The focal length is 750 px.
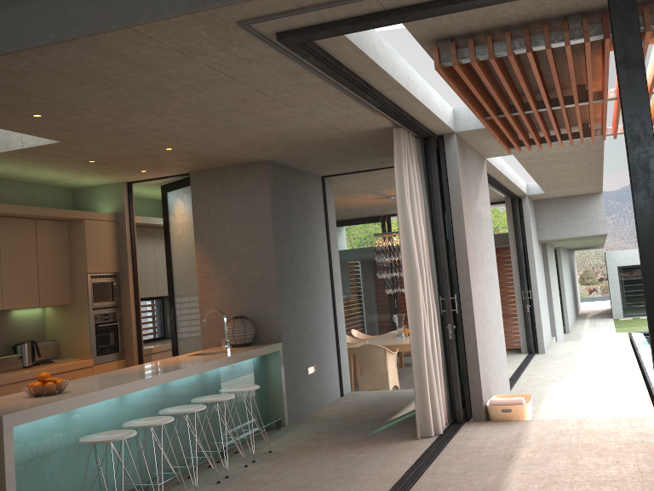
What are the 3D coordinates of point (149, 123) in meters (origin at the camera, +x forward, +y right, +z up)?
(6.23, -1.47, 1.01)

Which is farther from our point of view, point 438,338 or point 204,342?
point 204,342

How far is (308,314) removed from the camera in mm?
9248

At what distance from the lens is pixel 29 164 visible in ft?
24.8

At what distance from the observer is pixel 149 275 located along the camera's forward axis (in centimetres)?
1015

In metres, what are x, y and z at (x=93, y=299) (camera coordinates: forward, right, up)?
(8.66, -2.65, -0.61)

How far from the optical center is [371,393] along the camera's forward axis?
10.1m

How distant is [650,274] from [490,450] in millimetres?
3378

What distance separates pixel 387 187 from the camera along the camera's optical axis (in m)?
12.1

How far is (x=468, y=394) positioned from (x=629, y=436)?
173 centimetres

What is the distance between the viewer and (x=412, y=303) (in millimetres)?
7136

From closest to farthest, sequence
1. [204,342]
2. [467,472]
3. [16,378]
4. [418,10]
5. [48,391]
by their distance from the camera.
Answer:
[418,10] → [48,391] → [467,472] → [16,378] → [204,342]

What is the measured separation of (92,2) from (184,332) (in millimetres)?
5862

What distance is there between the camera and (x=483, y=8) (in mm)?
4144

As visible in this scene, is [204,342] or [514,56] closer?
[514,56]

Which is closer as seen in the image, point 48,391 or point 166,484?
point 48,391

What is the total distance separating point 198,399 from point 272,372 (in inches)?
73.6

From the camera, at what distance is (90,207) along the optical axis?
30.6ft

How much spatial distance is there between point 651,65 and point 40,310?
6.87 meters

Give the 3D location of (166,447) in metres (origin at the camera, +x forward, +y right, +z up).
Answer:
(6.42, -1.34, -1.69)

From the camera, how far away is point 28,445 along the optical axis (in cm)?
496

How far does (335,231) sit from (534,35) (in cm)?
623

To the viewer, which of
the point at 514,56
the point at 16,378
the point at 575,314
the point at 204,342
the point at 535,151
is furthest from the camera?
the point at 575,314
